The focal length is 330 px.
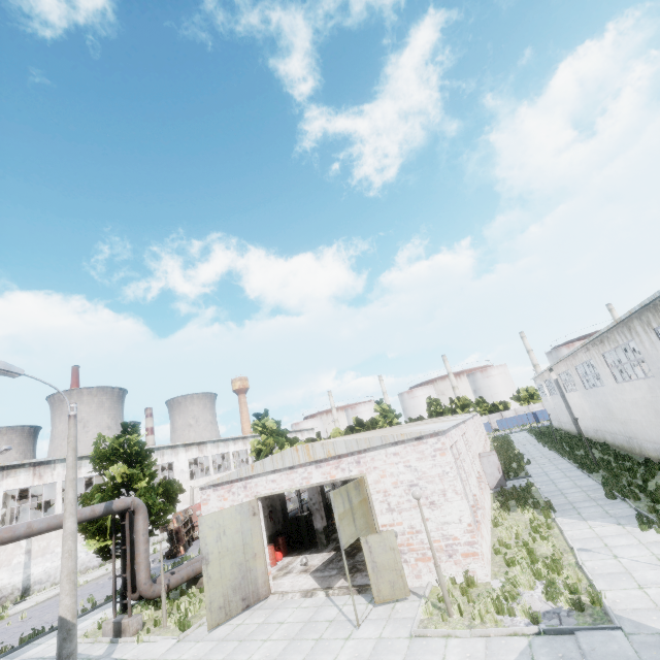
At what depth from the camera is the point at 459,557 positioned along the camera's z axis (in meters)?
11.6

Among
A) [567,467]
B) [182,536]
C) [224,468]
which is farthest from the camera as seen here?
[224,468]

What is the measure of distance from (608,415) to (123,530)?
32.8 metres

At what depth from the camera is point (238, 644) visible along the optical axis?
36.5ft

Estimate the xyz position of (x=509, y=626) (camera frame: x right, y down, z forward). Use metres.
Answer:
(4.71, 7.76, 8.63)

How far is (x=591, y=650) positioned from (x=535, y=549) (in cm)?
543

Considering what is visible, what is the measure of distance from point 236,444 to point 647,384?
47511 mm

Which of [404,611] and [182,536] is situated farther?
[182,536]

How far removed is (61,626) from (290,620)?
704 centimetres

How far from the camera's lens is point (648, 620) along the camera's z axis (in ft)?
25.3

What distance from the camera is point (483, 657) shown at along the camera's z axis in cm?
782

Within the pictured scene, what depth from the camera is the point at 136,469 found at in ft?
57.5

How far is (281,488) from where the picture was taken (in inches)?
595

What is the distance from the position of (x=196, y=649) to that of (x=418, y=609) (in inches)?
309

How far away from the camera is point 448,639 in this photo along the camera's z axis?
8.74 metres

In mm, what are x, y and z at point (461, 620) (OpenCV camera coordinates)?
(3757, 8295, 9430)

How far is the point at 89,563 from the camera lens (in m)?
29.3

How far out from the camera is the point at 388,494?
42.9 ft

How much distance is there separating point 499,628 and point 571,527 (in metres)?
7.91

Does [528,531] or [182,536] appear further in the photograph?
[182,536]

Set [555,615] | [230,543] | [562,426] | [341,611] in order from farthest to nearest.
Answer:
[562,426], [230,543], [341,611], [555,615]

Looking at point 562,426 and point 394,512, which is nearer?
point 394,512

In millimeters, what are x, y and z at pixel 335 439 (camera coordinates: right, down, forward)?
(264, 5120, 15383)
